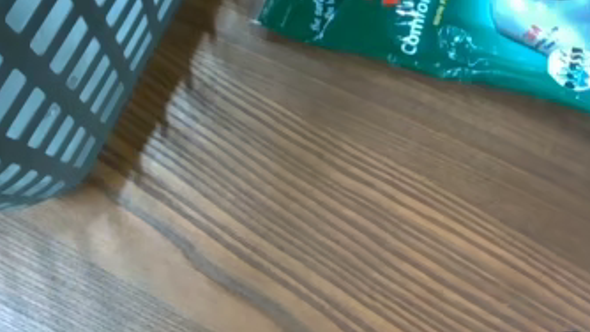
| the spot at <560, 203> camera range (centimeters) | 37.9 |
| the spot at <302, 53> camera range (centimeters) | 40.0 |
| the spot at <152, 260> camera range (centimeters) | 37.0 |
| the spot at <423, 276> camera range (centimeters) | 36.9 |
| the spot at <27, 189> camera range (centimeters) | 29.5 |
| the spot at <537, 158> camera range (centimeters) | 38.5 |
